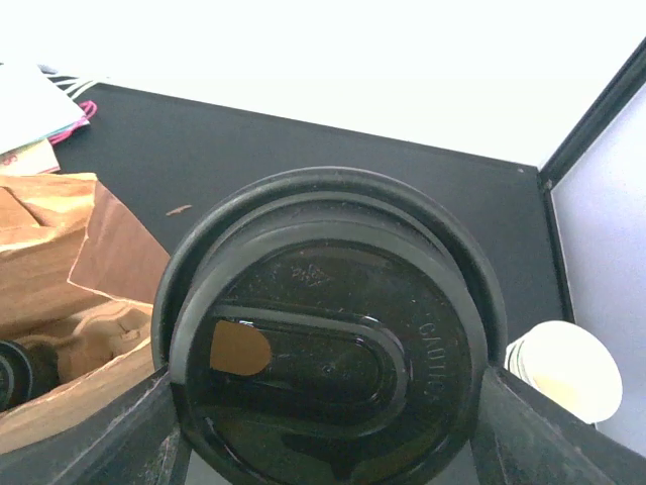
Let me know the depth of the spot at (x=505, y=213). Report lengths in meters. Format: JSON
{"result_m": 0.66}
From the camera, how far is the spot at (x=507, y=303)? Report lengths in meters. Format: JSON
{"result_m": 0.56}
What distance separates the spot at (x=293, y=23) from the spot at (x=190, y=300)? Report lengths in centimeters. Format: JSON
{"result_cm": 63}
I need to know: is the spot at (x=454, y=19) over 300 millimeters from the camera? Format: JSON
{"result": true}
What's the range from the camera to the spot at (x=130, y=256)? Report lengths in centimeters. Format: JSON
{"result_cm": 26}
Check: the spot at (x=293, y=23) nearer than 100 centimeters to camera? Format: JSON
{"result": true}
